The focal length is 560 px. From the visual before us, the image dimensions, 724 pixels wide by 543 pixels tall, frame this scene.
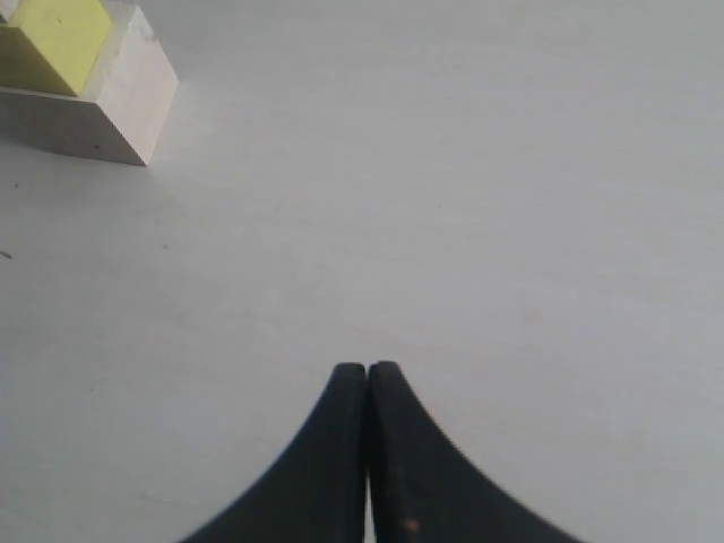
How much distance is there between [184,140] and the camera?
16.91 inches

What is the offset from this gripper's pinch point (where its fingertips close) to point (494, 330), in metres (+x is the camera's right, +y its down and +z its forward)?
(0.086, 0.020, 0.243)

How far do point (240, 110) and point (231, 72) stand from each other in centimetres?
3.7

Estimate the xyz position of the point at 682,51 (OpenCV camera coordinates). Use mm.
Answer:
(251, -153, 438)

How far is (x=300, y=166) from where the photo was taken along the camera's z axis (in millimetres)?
417

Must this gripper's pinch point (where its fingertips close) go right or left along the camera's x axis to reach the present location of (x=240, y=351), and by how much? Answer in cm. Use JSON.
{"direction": "left", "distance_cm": 8.0}

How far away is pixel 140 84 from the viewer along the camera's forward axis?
1.284 ft

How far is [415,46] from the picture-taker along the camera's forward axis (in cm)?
45.2

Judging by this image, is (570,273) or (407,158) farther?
(407,158)

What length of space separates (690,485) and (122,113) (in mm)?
420

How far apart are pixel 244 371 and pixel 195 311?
0.055m

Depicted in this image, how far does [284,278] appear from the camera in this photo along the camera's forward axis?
0.385m

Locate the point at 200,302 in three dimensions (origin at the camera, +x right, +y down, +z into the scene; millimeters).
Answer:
(-109, 37, 381)

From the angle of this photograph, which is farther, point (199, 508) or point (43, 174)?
point (43, 174)

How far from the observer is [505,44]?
44.8 cm

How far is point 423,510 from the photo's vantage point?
6.7 cm

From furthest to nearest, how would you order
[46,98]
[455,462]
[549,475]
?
[46,98], [549,475], [455,462]

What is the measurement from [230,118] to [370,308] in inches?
7.43

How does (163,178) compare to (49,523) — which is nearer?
(49,523)

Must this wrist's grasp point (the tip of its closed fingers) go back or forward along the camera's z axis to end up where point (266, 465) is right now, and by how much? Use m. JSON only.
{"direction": "forward", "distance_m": 0.220}

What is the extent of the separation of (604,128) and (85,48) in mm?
359

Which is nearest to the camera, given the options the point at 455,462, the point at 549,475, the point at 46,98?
the point at 455,462

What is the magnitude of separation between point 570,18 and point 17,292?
1.530ft

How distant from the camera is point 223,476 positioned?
13.37 inches

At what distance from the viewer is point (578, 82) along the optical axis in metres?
0.432

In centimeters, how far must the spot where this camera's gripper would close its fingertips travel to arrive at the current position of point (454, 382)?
24.4

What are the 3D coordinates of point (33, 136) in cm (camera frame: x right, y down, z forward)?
(-25.4, -8.7, 43.7)
